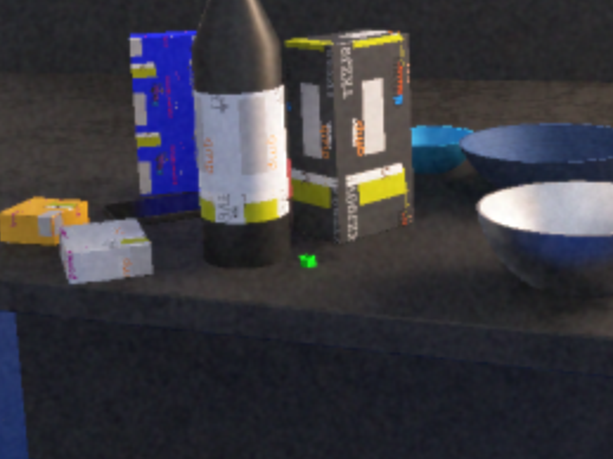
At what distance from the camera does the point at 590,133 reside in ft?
4.361

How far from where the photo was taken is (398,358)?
2.128 m

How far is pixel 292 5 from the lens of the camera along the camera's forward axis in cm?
202.6

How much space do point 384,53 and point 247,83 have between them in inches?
6.13

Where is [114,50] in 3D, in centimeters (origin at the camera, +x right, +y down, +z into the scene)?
(-33.6, -31.2, 217.2)

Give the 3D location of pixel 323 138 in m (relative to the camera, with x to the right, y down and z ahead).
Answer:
(0.015, -0.081, 1.111)

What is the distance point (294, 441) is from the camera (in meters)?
2.249

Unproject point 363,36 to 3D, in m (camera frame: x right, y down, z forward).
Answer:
(0.051, -0.174, 1.124)

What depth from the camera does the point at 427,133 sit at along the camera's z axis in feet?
4.669

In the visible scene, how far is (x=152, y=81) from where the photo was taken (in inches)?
50.99

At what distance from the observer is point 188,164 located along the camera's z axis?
1324 millimetres

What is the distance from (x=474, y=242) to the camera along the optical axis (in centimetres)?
111.3

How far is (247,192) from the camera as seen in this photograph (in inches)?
41.32

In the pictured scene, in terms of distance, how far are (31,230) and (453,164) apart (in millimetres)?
458

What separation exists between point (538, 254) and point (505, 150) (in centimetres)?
42.4
